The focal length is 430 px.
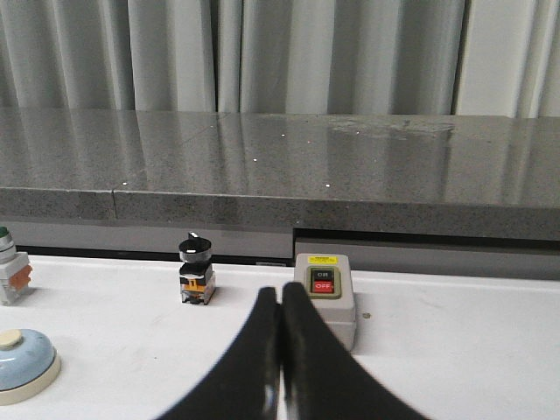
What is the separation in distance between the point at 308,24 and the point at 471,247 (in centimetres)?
71.4

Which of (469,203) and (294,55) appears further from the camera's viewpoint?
(294,55)

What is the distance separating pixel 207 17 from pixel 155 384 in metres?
0.888

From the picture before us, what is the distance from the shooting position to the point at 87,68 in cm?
113.2

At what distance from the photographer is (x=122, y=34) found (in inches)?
42.28

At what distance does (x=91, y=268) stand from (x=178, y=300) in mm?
143

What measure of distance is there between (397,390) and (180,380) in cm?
18.1

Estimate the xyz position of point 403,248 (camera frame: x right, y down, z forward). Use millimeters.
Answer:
(157, 60, 534)

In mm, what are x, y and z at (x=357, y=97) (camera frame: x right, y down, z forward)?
(206, -262, 1106)

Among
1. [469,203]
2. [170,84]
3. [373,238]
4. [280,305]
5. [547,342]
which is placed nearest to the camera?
[280,305]

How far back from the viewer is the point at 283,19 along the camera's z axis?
3.427ft

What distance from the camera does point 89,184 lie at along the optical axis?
55.9 cm

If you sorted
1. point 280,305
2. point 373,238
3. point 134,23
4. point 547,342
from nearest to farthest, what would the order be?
1. point 280,305
2. point 547,342
3. point 373,238
4. point 134,23

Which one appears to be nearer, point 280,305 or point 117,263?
point 280,305

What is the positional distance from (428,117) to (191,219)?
70.6 centimetres

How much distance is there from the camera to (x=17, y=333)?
360 millimetres

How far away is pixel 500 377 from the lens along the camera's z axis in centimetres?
36.9

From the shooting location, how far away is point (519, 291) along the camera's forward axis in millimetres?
494

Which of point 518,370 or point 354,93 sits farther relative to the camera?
point 354,93

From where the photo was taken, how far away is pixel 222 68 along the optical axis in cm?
106.1

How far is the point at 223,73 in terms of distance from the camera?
1063 mm

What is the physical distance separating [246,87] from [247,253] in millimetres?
619

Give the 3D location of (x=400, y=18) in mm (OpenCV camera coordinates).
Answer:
(280, -411, 986)
